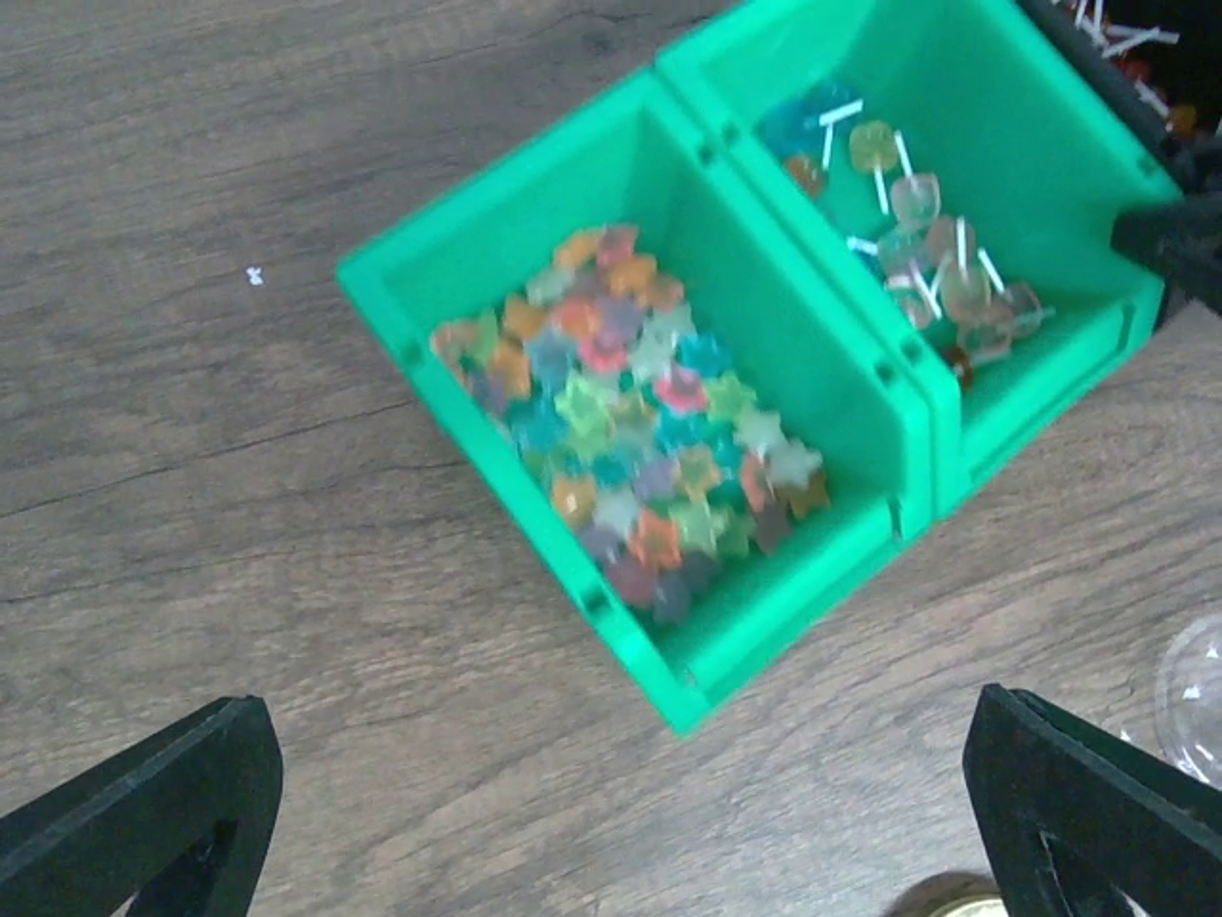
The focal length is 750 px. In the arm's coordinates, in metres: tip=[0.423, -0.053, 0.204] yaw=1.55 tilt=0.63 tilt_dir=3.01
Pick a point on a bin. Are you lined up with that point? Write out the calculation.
Bin: at (625, 161)
Where the gripper would land if lowered vertically: (581, 654)
Gap right in the picture ≈ 0.013 m
Gap up in the picture ≈ 0.166 m
Picture right, in the arm's axes = (cos(yaw), sin(yaw)) = (cos(1.55), sin(1.55)) = (0.021, 1.000)
Picture up, in the arm's axes = (-sin(yaw), cos(yaw)) = (-1.000, 0.021)
Move = gap right × picture right + gap up × picture up = 0.013 × (0.021, 1.000) + 0.166 × (-1.000, 0.021) = (-0.166, 0.016) m
Target = tip + move = (0.423, -0.053) + (-0.166, 0.016) = (0.257, -0.037) m
Distance to move = √((-0.166)² + 0.016²) = 0.167 m
Lined up (within 0.02 m)? 0.167 ≥ 0.02, so no
